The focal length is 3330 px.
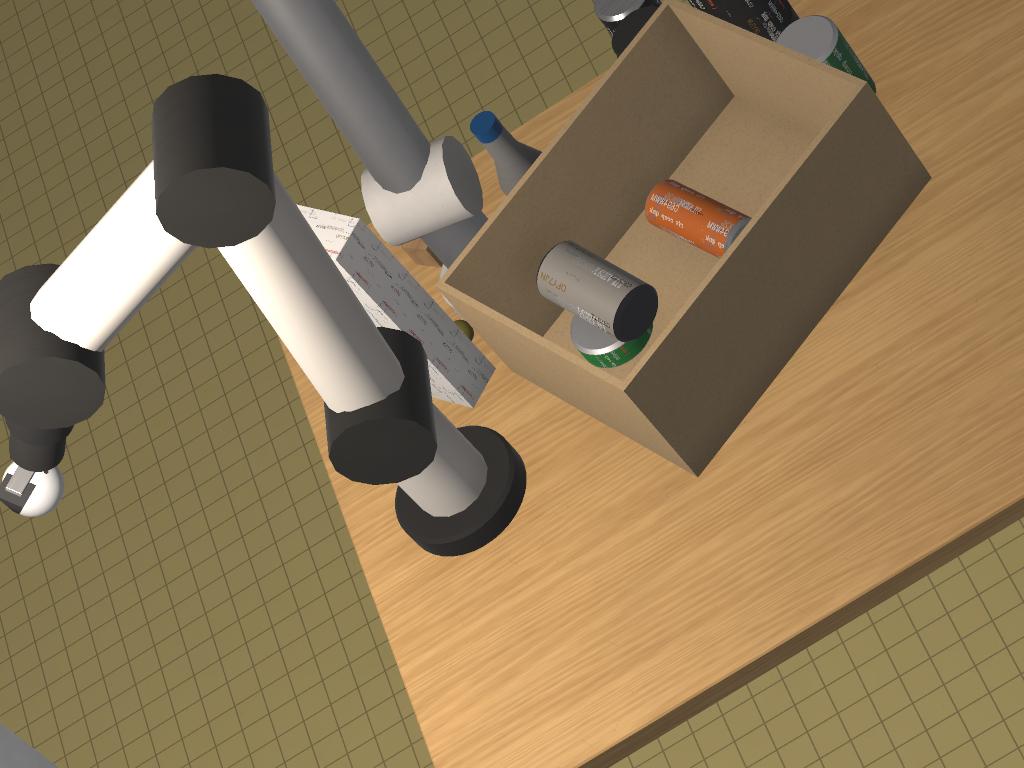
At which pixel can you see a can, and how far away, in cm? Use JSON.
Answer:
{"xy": [694, 217], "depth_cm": 350.8}

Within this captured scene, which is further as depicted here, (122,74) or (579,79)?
(122,74)

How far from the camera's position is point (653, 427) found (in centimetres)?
332.4

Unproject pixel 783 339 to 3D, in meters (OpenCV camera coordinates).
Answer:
(0.277, -0.045, 3.395)

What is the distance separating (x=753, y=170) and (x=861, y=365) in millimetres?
312

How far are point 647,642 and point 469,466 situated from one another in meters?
0.29

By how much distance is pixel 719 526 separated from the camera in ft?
10.96

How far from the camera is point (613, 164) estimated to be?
356.6cm

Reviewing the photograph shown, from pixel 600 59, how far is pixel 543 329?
151.9 cm

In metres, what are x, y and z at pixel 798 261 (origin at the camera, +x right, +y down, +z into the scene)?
(0.290, -0.124, 3.365)

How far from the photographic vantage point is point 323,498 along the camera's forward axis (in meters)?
4.83

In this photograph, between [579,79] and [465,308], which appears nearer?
[465,308]

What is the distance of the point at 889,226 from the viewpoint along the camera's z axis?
343.8cm

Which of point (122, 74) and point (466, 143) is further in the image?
point (122, 74)

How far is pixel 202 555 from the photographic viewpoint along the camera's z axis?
16.043ft

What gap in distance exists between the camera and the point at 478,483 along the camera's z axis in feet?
11.38

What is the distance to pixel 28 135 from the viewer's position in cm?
561.6

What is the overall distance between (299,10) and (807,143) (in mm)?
577
